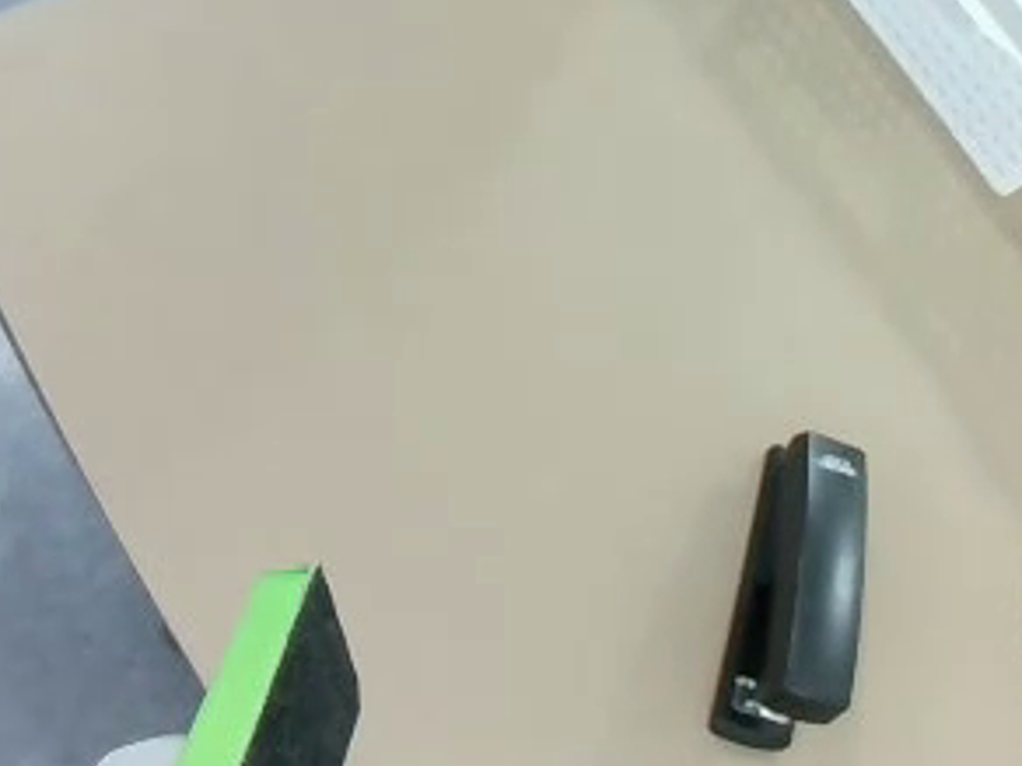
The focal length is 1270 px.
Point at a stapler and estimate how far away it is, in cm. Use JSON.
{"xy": [796, 585], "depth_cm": 43.5}
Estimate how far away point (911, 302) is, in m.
0.566
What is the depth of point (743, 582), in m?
0.477
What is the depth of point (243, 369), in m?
0.461
